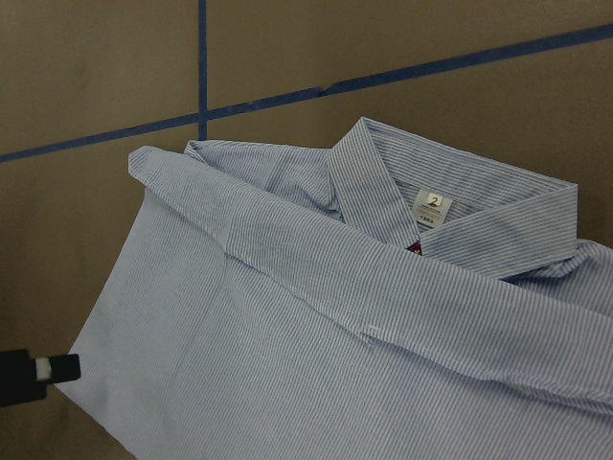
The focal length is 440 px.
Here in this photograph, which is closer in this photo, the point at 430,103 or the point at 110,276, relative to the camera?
the point at 430,103

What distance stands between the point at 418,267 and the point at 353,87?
16.1cm

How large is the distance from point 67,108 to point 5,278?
21.4 centimetres

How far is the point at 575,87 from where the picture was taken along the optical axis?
0.304 m

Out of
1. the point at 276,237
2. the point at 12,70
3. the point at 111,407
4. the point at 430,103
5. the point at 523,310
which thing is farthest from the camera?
the point at 12,70

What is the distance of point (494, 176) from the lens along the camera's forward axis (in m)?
0.308

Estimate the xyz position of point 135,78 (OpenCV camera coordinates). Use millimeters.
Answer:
(-184, -161, 473)

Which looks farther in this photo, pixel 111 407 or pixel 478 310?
pixel 111 407

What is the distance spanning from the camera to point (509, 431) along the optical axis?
0.946 feet

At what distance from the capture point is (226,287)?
38.9 centimetres

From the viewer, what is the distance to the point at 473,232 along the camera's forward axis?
306 mm

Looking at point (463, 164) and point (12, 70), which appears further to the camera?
point (12, 70)

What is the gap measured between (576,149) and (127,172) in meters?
0.405

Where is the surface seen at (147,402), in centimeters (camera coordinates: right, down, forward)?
(-14.6, 15.9, 40.5)

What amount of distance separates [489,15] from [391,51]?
76 mm

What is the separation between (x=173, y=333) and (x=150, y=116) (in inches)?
8.72

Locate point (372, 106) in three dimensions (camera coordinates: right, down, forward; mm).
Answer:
(52, -99, 361)

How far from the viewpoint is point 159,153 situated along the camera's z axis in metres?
0.429

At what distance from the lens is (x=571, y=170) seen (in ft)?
0.982

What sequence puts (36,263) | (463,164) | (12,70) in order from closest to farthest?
(463,164)
(36,263)
(12,70)

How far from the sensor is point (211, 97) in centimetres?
42.8

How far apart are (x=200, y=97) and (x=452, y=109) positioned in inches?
9.40

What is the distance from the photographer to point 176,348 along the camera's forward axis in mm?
399
